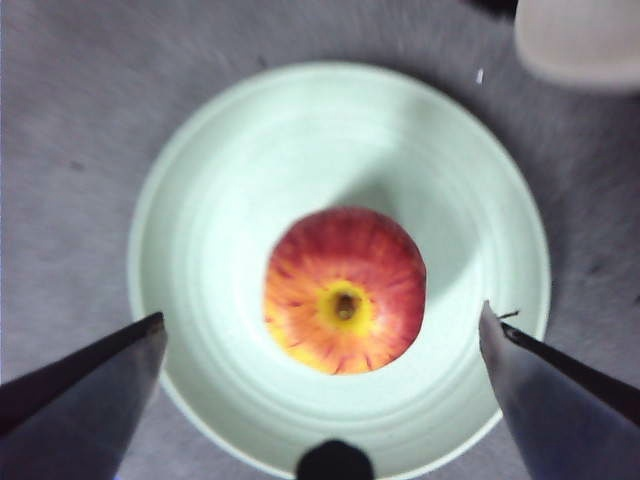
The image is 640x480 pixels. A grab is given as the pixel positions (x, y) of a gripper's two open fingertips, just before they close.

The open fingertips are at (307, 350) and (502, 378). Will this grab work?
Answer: No

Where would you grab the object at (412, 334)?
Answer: [[262, 230], [439, 337]]

